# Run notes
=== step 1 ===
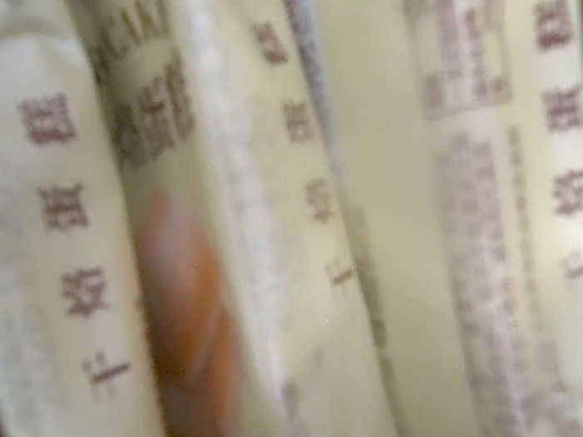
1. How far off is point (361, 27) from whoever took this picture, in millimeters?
55mm.
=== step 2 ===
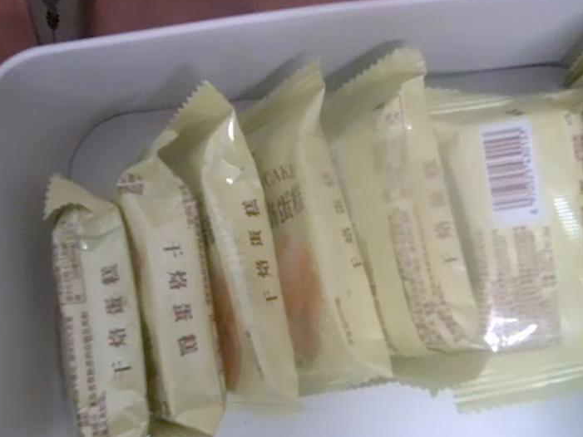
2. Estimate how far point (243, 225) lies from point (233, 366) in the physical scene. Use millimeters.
37mm.
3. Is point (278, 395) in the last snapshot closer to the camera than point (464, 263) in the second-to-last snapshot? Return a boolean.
False
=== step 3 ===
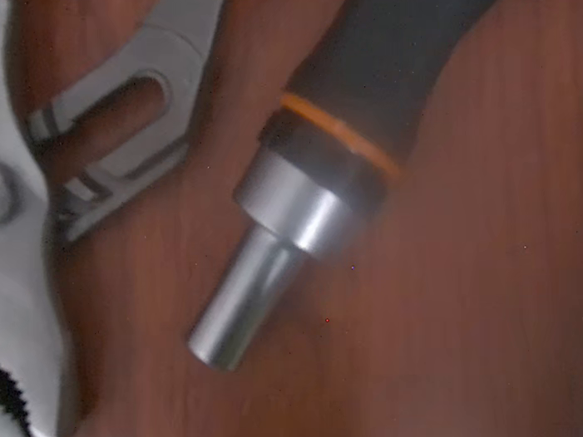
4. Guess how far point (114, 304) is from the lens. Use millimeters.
114mm.
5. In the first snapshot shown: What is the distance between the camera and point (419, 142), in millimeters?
55mm.
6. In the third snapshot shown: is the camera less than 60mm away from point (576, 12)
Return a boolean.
False
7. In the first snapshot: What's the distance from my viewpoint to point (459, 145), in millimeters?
54mm.
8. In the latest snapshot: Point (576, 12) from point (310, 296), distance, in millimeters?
75mm.
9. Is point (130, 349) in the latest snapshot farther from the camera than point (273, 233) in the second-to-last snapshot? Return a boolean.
False
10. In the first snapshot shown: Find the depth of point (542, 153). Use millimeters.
53mm.
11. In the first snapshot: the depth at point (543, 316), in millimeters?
53mm.
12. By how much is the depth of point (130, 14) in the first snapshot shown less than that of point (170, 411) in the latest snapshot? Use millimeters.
59mm.
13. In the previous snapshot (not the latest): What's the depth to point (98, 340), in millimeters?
150mm.
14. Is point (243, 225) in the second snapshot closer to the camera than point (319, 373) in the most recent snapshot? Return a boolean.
False
